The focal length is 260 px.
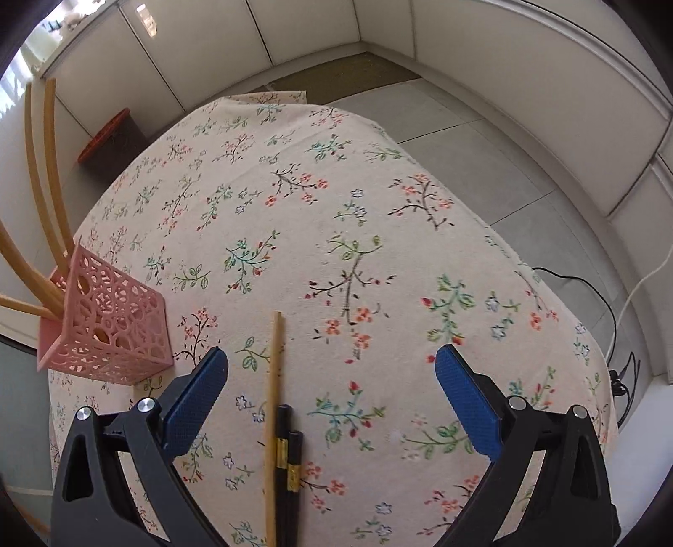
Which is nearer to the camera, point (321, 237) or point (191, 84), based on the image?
point (321, 237)

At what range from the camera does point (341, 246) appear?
0.177 metres

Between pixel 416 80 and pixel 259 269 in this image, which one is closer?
pixel 259 269

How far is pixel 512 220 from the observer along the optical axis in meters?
0.429

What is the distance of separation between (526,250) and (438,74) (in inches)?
24.57

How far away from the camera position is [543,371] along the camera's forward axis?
115 millimetres

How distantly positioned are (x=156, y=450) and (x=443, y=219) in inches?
7.75

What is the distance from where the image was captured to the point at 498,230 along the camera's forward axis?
429 mm

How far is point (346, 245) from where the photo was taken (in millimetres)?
177

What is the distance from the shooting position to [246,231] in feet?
0.661

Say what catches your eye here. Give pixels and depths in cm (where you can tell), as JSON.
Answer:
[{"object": "round table", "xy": [379, 211], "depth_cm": 18.3}, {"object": "holder", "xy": [105, 324]}]

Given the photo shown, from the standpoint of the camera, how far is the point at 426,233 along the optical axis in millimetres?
168

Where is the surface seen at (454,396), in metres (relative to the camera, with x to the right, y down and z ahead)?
(0.049, 0.047, 0.087)

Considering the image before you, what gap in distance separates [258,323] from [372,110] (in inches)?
28.35

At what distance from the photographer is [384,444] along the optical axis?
0.124m

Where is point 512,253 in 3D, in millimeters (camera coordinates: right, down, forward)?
(147, -20, 173)

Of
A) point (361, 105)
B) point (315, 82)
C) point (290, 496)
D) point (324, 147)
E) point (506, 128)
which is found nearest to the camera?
point (290, 496)

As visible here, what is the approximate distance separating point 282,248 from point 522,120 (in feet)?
2.089
